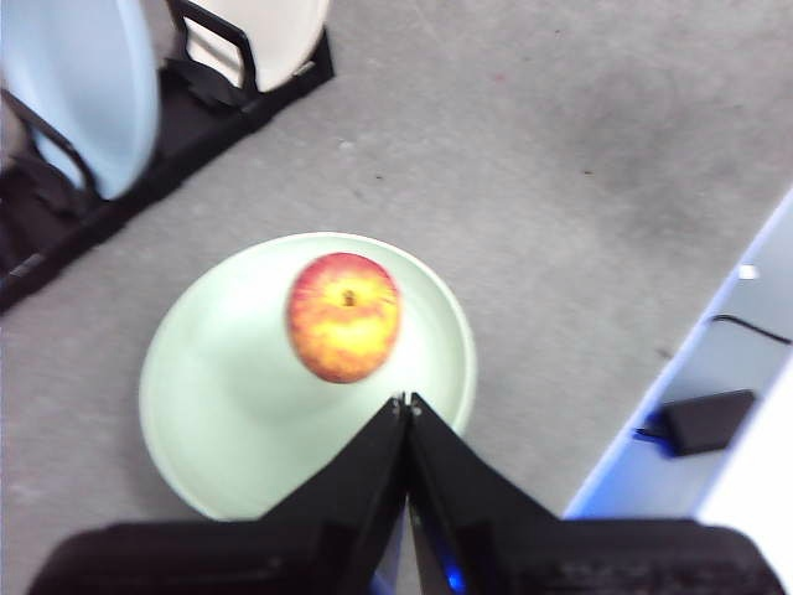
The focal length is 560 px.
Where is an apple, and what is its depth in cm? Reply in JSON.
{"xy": [345, 316], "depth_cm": 31.2}
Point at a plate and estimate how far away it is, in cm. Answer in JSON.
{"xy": [212, 397], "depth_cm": 35.6}
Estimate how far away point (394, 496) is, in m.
0.105
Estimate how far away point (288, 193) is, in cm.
45.5
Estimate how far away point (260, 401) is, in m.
0.360
